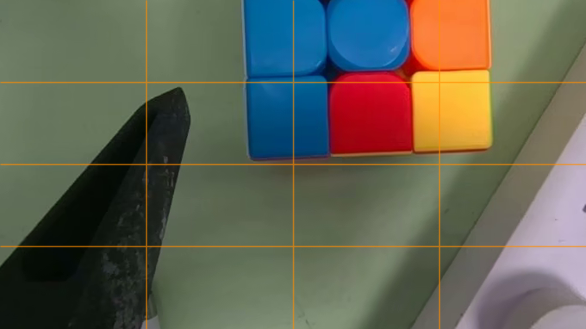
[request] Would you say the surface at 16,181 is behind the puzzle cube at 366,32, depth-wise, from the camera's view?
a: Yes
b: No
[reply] a: Yes
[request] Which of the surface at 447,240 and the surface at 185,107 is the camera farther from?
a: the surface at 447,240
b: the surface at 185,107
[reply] a: the surface at 447,240
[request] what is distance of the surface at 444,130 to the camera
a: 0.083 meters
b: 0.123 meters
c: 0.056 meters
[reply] b: 0.123 meters
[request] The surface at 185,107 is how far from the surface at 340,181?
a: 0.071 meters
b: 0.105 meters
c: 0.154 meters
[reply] a: 0.071 meters
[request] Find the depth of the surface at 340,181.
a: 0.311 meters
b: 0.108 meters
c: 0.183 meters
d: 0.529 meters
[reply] c: 0.183 meters
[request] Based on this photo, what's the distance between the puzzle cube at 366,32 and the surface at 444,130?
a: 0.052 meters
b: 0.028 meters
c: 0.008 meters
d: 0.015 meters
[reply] b: 0.028 meters
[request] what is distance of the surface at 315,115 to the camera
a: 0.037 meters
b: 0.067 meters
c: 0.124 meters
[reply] c: 0.124 meters
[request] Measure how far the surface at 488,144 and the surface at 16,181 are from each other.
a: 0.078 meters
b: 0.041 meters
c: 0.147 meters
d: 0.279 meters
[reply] c: 0.147 meters
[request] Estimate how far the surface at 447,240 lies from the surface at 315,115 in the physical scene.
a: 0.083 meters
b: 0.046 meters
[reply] a: 0.083 meters
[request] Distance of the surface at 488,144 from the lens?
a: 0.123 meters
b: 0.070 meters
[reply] a: 0.123 meters
